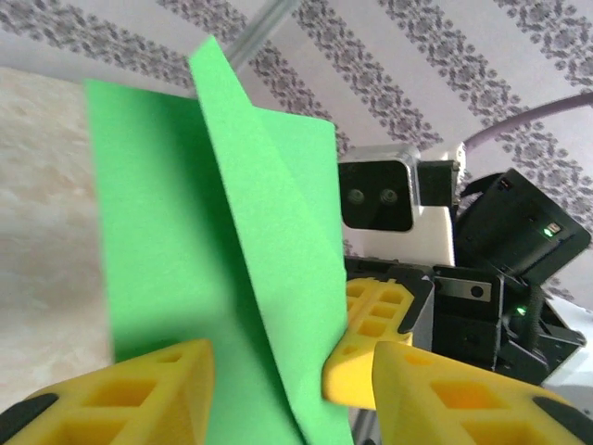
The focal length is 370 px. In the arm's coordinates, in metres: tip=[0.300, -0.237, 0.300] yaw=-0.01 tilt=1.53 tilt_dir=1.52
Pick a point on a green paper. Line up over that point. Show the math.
Green paper: at (295, 268)
Going straight down, the gripper lands at: (231, 399)
Gap right in the image ≈ -0.005 m, after correcting for the viewing angle (in raw pixels, the point is right of the landing spot)
Gap up in the image ≈ 0.028 m
Image right, in the arm's axes = (cos(yaw), sin(yaw)) = (cos(-0.01), sin(-0.01)) = (1.000, -0.010)
Image up, in the arm's axes = (-sin(yaw), cos(yaw)) = (0.010, 1.000)
Move = gap right × image right + gap up × image up = -0.005 × (1.000, -0.010) + 0.028 × (0.010, 1.000) = (-0.005, 0.028) m
Target = tip + move = (0.300, -0.237) + (-0.005, 0.028) = (0.295, -0.209) m
Distance to move = √((-0.005)² + 0.028²) = 0.028 m
Lined up to begin with (within 0.02 m)? 0.028 ≥ 0.02, so no
